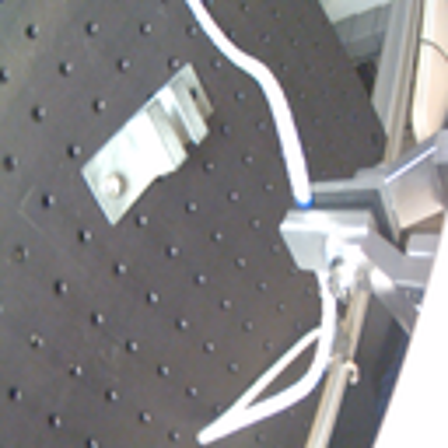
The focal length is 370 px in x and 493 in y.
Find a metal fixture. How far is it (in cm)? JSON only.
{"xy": [152, 145], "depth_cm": 19.6}
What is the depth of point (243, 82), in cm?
26.1
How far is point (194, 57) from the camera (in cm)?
23.5
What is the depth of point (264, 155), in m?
0.27
